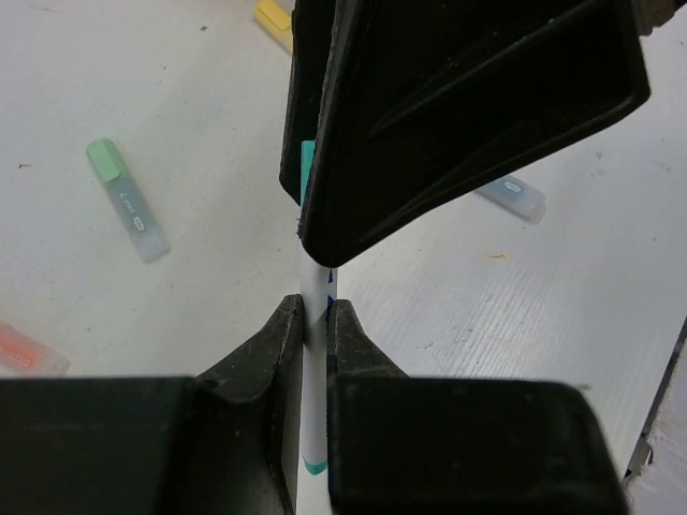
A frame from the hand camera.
**Tell me the distance from the viewpoint to the spot at (171, 192).**
13.9 inches

**From where this photo was taken, how far away is the spot at (82, 359)?**
12.4 inches

**So how far away from us is the spot at (653, 190) in this picture?**
13.4 inches

**Tell me the distance between the spot at (171, 192) and the spot at (653, 190).**
15.7 inches

**Work out which of the spot at (321, 178) and the spot at (458, 358) is closer to the camera.**
the spot at (321, 178)

**If I'm looking through this camera, how far away is the spot at (222, 118)?**
14.6 inches

**For this image, determine the depth of the spot at (623, 42).**
3.1 inches

